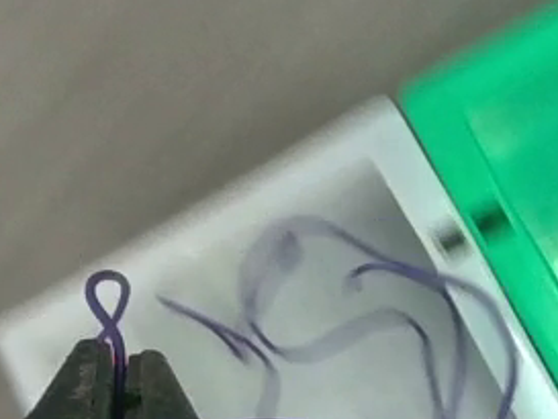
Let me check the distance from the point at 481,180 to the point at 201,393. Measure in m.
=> 0.13 m
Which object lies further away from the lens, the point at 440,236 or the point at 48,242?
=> the point at 48,242
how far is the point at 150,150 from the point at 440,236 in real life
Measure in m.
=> 0.13 m
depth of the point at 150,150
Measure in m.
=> 0.31 m
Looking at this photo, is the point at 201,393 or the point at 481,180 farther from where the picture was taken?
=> the point at 201,393
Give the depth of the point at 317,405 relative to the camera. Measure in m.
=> 0.29 m
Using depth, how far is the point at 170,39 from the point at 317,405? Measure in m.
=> 0.13 m
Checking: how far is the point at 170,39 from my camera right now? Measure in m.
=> 0.31 m
